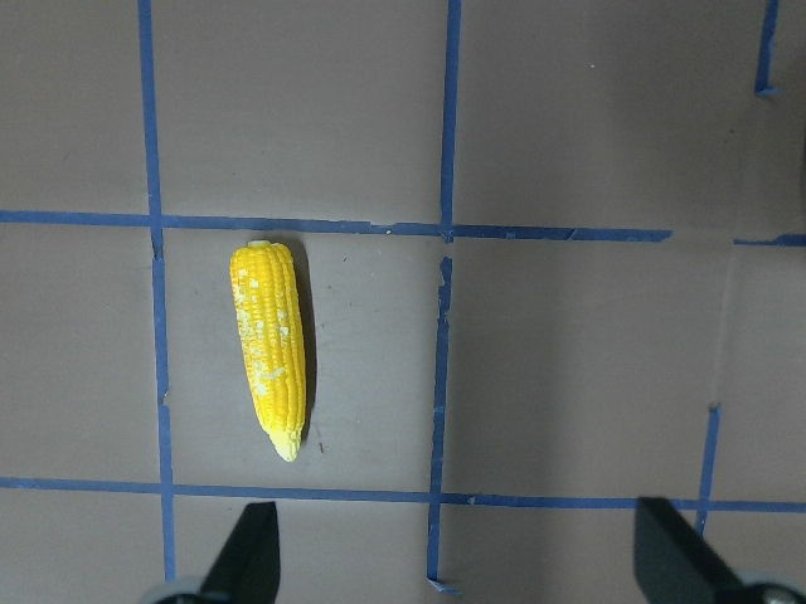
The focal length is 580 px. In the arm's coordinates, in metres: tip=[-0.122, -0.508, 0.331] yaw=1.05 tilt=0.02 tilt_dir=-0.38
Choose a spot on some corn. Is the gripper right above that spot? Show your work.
Corn: at (261, 267)
Spot straight below the gripper: (423, 320)
Offset right in the picture ≈ -0.121 m
Offset up in the picture ≈ 0.052 m
Picture right, in the arm's axes = (cos(yaw), sin(yaw)) = (cos(1.05), sin(1.05)) = (0.498, 0.867)
Picture up, in the arm's axes = (-sin(yaw), cos(yaw)) = (-0.867, 0.498)
Move = offset right * picture right + offset up * picture up = -0.121 * (0.498, 0.867) + 0.052 * (-0.867, 0.498) = (-0.105, -0.079) m
New position = tip + move = (-0.122, -0.508) + (-0.105, -0.079) = (-0.227, -0.587) m
Distance to move = sqrt((-0.105)^2 + (-0.079)^2) = 0.131 m
Lined up (within 0.02 m)? 0.131 >= 0.02, so no
